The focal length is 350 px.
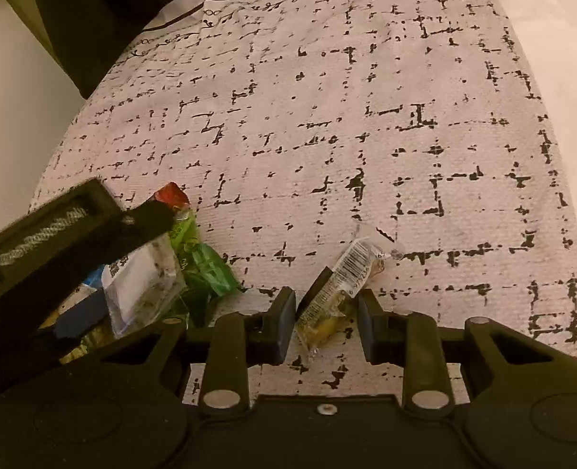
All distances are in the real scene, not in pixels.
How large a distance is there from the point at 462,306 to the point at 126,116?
1.283 ft

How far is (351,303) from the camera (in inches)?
5.08

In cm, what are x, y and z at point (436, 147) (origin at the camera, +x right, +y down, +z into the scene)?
(8.1, -4.8, 17.9)

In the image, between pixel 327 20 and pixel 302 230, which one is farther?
pixel 327 20

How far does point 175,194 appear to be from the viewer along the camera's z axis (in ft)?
0.79

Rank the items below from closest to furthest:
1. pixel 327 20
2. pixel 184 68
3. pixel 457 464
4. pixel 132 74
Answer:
pixel 457 464, pixel 327 20, pixel 184 68, pixel 132 74

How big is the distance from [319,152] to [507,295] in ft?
0.46

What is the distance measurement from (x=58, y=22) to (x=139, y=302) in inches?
21.39

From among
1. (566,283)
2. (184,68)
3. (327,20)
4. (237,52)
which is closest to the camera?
(566,283)

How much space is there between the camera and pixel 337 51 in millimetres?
262

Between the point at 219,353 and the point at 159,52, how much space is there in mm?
475

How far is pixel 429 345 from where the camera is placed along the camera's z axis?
0.07m

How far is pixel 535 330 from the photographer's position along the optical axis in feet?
0.39

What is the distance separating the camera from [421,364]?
0.07m

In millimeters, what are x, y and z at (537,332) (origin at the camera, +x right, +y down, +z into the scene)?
(102, 43, 118)

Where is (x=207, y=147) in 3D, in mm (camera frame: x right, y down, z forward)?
(-67, -70, 280)

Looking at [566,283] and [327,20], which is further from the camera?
[327,20]

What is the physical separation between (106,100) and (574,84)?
20.54 inches

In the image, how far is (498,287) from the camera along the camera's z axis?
134mm

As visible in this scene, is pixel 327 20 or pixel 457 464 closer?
pixel 457 464

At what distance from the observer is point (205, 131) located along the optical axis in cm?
29.5

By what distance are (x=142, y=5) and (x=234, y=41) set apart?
23.4 centimetres

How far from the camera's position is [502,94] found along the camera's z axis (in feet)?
0.57
